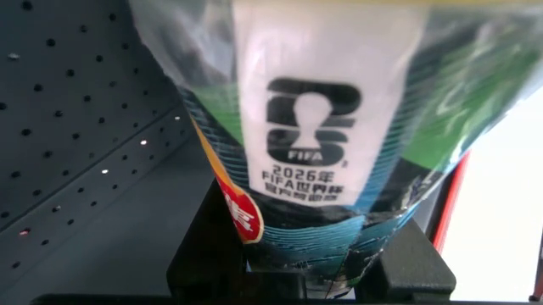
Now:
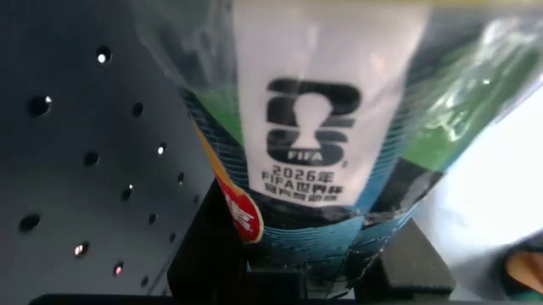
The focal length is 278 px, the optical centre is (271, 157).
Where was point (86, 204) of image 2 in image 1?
[119, 64]
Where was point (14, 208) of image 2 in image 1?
[97, 50]
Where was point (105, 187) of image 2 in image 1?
[127, 61]
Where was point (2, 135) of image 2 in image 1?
[101, 23]
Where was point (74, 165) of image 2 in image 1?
[118, 45]
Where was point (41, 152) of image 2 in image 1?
[110, 34]
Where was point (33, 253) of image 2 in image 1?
[97, 71]
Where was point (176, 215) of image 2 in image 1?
[158, 100]
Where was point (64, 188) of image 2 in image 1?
[113, 52]
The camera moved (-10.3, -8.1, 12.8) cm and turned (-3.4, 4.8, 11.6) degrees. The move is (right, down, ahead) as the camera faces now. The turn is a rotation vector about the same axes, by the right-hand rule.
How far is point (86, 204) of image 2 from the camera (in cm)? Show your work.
Same point in image 1: (119, 64)
Lens distortion: small
With the camera's turn undone = (119, 64) rotated by (3.4, -4.8, -11.6) degrees = (65, 77)
Parallax in y = 77 − 204 = -127 px
Pixels from centre = 77 − 157 = -80 px
Depth = (focal length × move down − pixels from centre × move ahead) / parallax = (278 × (-8.1) − (-80) × 12.8) / (-127) = (-2251.8 − (-1024)) / (-127) = -1227.8 / (-127) = 9.7 cm
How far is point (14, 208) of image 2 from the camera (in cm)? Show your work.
Same point in image 1: (97, 50)
Lens distortion: small
With the camera's turn undone = (97, 50) rotated by (3.4, -4.8, -11.6) degrees = (37, 67)
Parallax in y = 67 − 208 = -141 px
Pixels from centre = 67 − 157 = -90 px
Depth = (focal length × move down − pixels from centre × move ahead) / parallax = (278 × (-8.1) − (-90) × 12.8) / (-141) = (-2251.8 − (-1152)) / (-141) = -1099.8 / (-141) = 7.8 cm
